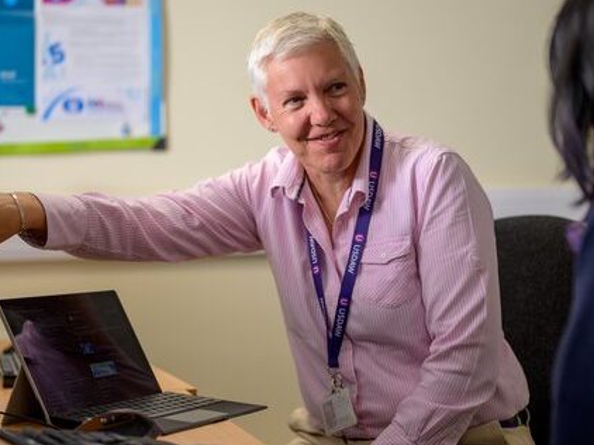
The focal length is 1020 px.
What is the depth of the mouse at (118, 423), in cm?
153.1
